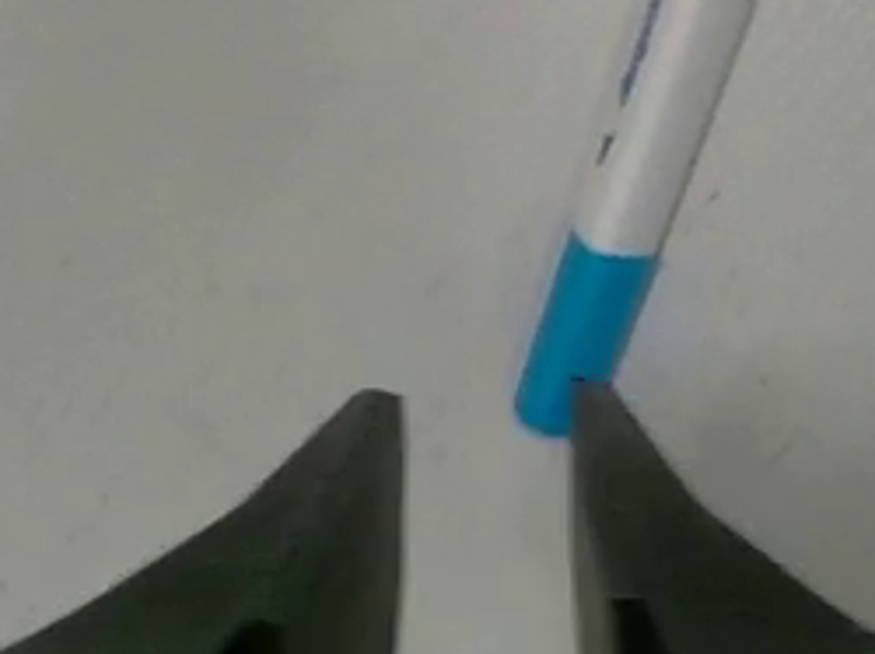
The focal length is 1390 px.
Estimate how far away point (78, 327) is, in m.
0.235
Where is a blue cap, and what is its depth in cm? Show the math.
Location: (603, 288)
Endpoints: (541, 322), (622, 353)
Apparent size = sqrt((622 - 541)^2 + (353 - 322)^2) = 87 px
Physical size ≈ 1.3 cm
Depth = focal length * physical size / apparent size = 1390 * 1.3 / 87 = 20.8 cm
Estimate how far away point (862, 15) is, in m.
0.188
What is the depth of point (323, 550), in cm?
9.9
